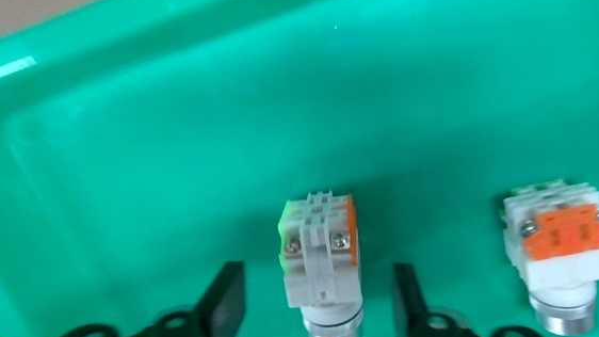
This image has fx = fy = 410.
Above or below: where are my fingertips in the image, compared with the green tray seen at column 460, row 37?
below
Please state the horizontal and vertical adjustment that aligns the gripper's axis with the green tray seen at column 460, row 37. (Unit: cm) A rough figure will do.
right: 6, up: 10
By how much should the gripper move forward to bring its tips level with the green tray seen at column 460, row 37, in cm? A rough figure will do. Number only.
1
